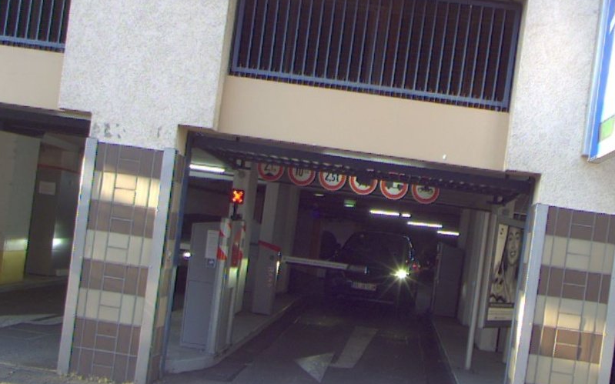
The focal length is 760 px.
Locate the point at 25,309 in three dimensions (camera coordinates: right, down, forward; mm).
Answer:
(-3902, 1583, 10737)

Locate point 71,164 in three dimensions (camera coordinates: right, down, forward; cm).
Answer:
(-450, -48, 1500)

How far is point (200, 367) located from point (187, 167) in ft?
6.74

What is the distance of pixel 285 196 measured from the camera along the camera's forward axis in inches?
607

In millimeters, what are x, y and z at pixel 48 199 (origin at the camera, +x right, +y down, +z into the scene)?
(-4604, 154, 14010)

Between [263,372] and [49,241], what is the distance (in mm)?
7075

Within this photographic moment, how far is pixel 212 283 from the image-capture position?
8.39m

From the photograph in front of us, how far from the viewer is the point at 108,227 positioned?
22.4 feet

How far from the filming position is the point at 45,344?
333 inches

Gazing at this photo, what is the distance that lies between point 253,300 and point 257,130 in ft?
18.0

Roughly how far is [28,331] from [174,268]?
2941 mm

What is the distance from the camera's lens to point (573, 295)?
20.8 ft

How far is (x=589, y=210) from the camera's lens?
21.0 ft

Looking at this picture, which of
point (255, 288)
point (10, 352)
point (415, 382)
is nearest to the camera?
point (10, 352)

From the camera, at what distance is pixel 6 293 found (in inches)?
465

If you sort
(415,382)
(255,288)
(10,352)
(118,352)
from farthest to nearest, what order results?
(255,288) → (415,382) → (10,352) → (118,352)

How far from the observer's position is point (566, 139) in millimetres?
6463

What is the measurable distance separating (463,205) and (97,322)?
31.0 feet

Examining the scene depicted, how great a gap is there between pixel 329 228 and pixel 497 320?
2561cm

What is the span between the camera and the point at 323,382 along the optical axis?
8201mm

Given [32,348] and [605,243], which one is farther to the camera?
[32,348]

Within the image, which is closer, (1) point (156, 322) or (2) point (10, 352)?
(1) point (156, 322)
